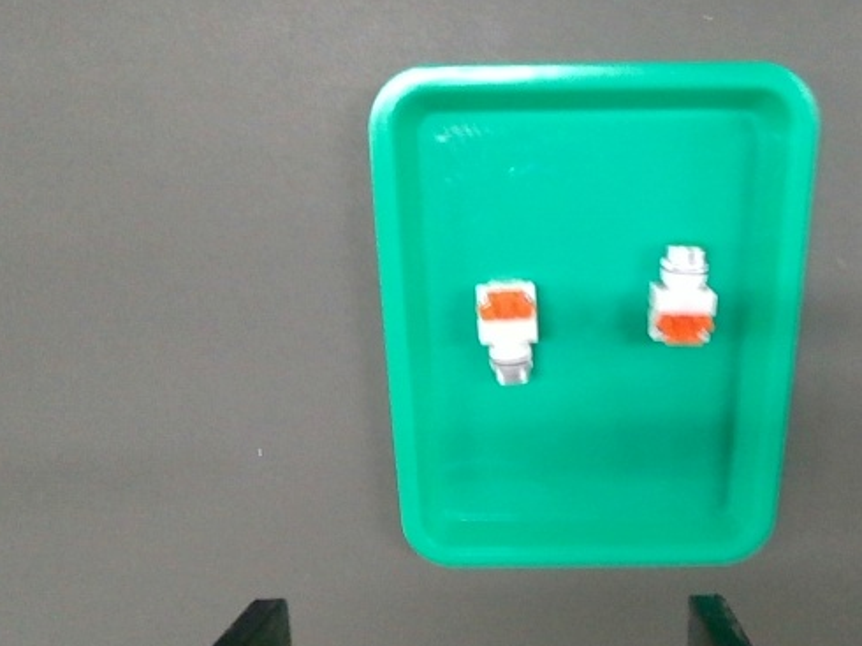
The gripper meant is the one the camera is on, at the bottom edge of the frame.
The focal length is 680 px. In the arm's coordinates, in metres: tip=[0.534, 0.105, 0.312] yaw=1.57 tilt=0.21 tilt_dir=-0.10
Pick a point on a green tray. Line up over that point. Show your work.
Green tray: at (583, 164)
Spot straight below the gripper: (527, 349)
Error right in the picture ≈ 0.037 m
Error up in the picture ≈ 0.114 m
Picture right, in the arm's axes = (cos(yaw), sin(yaw)) = (cos(1.57), sin(1.57)) = (0.001, 1.000)
Picture up, in the arm's axes = (-sin(yaw), cos(yaw)) = (-1.000, 0.001)
Move = error right · picture right + error up · picture up = 0.037 · (0.001, 1.000) + 0.114 · (-1.000, 0.001) = (-0.114, 0.037) m
Target = tip + move = (0.534, 0.105) + (-0.114, 0.037) = (0.420, 0.142) m
Length of the move = √((-0.114)² + 0.037²) = 0.120 m
Already lined up (within 0.02 m)? 0.120 ≥ 0.02, so no
